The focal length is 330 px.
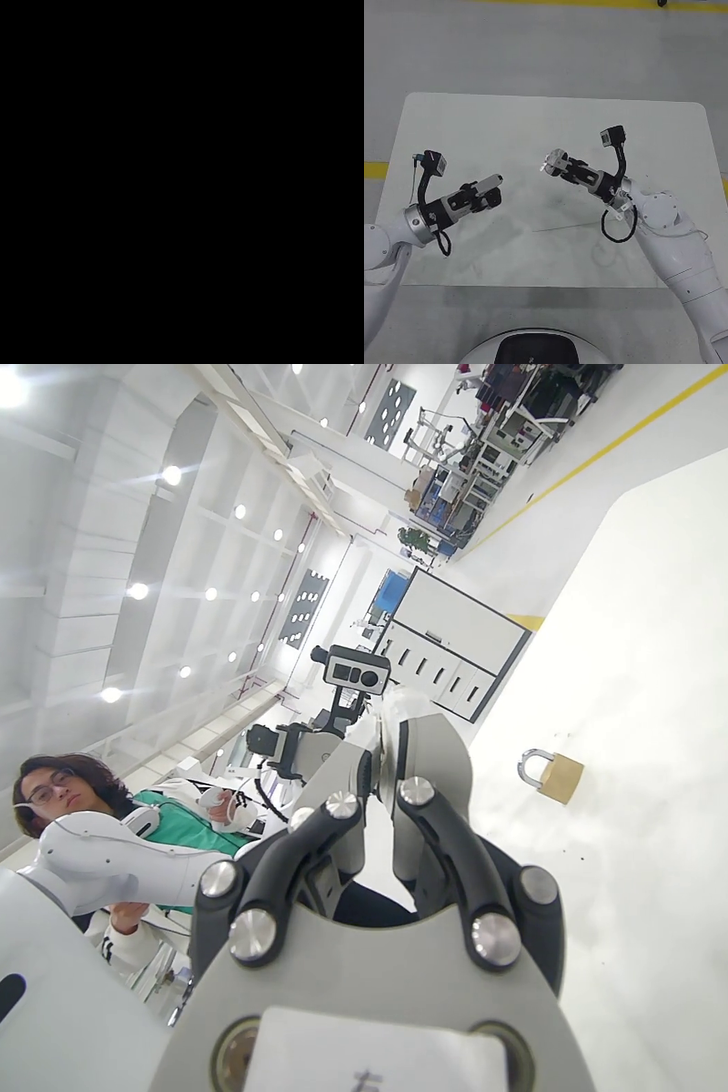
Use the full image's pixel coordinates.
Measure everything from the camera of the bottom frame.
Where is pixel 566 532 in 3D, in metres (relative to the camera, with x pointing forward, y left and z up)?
(2.221, -1.468, 1.402)

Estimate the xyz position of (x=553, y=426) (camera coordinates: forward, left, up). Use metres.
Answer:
(3.357, -2.183, 3.455)

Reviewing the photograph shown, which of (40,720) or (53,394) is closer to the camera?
(53,394)

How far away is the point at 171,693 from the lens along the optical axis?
5160mm

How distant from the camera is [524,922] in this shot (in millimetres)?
66

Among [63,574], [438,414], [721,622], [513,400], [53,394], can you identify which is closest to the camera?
[721,622]

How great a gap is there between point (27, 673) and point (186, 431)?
309.9 cm

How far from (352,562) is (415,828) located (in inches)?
255.72

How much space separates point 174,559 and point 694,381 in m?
4.95

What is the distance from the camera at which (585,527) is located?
1975 millimetres

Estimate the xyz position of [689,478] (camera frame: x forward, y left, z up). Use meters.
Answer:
(0.326, -0.377, 0.287)

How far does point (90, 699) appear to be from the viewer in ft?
13.07

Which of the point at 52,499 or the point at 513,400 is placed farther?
the point at 513,400

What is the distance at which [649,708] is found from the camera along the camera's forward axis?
0.28 meters

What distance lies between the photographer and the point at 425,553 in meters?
5.68

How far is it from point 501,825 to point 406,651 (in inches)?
75.12

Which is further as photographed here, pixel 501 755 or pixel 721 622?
pixel 501 755

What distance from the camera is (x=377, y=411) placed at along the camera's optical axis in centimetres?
516.7

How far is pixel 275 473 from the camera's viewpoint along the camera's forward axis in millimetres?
4751

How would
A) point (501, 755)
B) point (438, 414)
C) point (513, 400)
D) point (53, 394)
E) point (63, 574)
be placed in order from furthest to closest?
point (438, 414) → point (513, 400) → point (63, 574) → point (53, 394) → point (501, 755)

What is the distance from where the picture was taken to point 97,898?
49.0 cm

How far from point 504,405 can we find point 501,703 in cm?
487.0

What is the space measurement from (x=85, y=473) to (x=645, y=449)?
4271 mm
